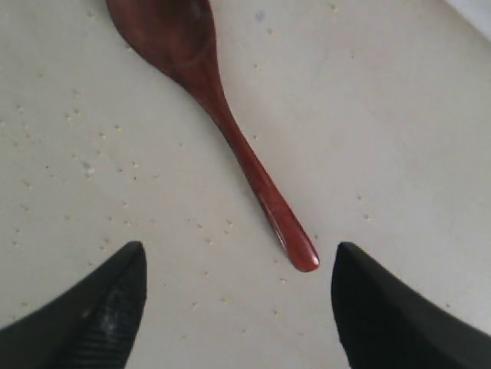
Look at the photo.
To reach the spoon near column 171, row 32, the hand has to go left.
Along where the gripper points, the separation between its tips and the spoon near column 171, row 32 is 0.082 m.
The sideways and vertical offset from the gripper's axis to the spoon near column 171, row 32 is 0.031 m to the left and 0.069 m up.
